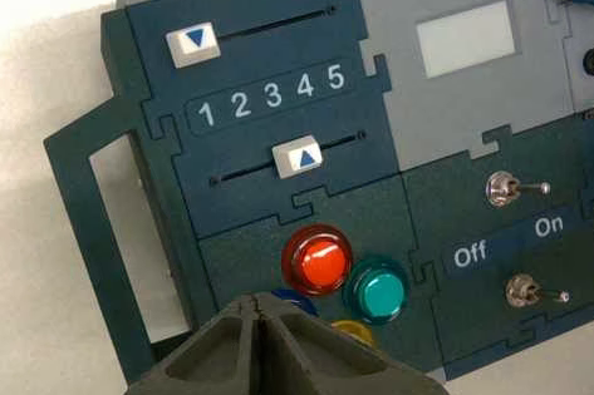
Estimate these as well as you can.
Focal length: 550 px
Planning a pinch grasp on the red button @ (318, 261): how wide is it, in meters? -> 0.032 meters
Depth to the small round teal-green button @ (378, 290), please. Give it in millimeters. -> 243 millimeters
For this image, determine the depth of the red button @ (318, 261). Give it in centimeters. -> 23.6 centimeters
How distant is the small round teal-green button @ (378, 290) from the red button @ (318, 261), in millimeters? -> 32 millimeters
